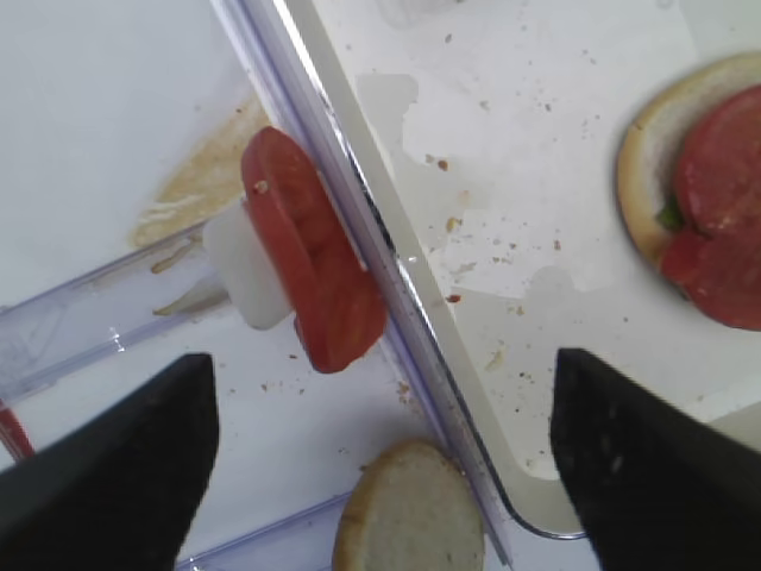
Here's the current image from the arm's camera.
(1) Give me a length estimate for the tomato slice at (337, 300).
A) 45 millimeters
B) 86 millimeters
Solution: B
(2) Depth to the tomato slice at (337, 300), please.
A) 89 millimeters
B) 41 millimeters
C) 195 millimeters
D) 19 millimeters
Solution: C
